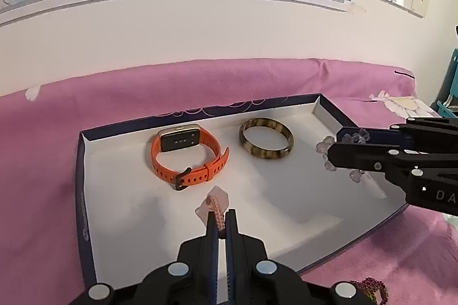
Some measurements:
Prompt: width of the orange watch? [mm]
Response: 68

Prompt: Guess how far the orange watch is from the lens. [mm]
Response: 250

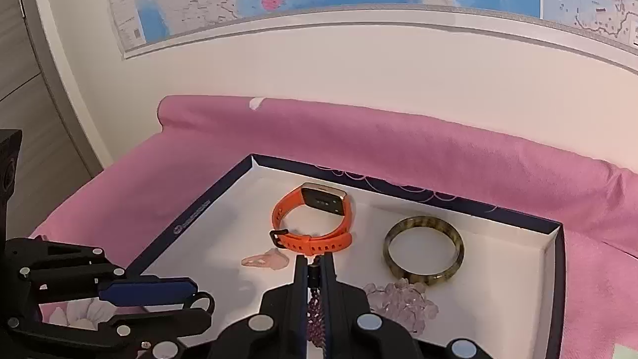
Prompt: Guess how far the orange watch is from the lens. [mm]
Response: 265

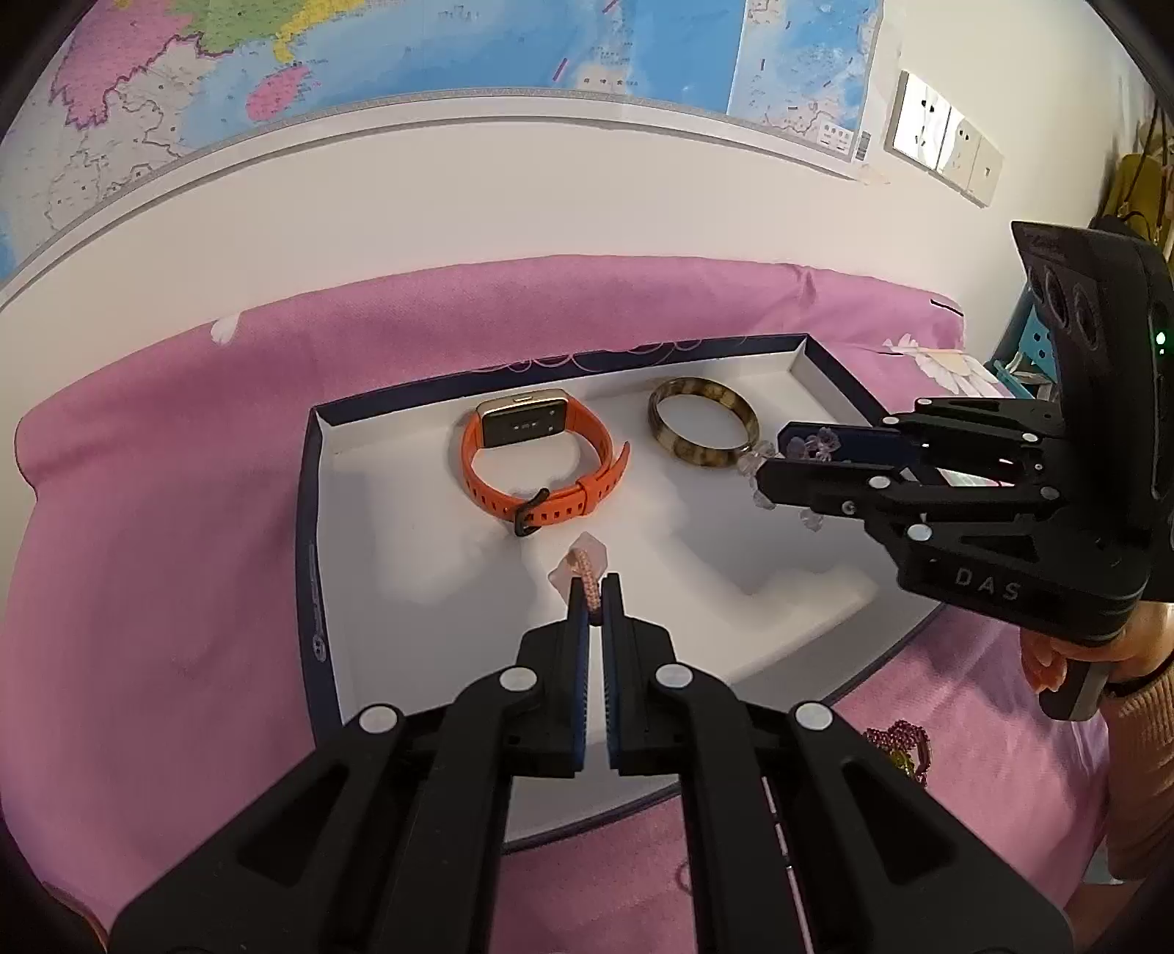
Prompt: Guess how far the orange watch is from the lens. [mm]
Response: 205

